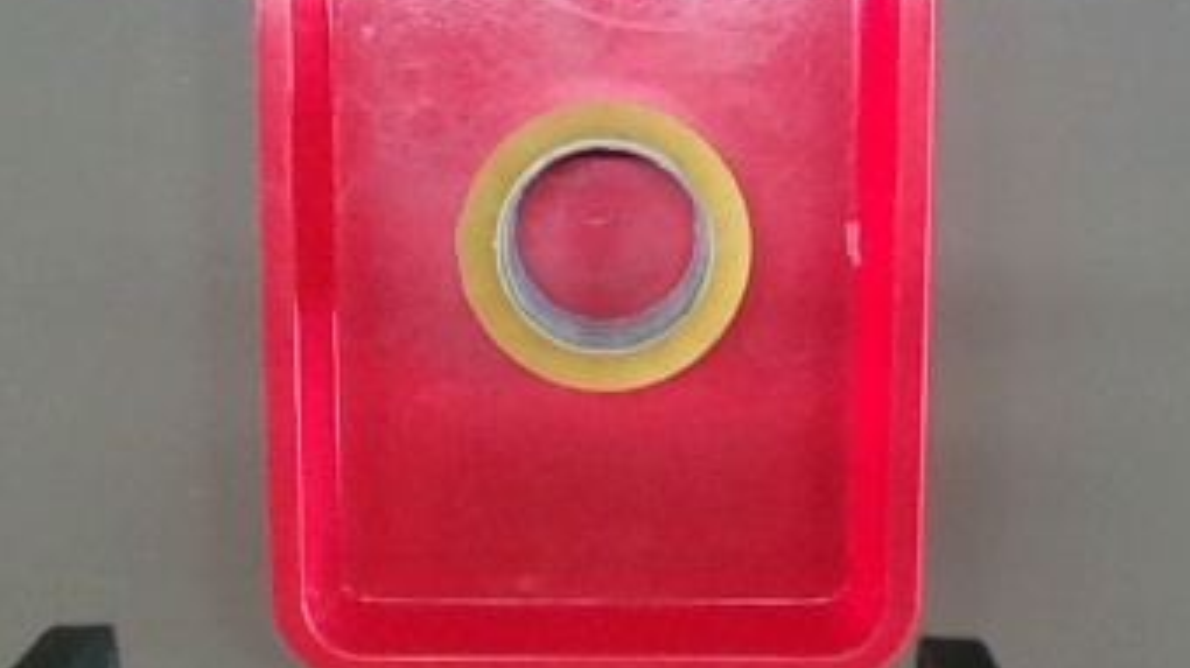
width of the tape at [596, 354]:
109mm
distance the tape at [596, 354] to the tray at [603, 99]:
107mm
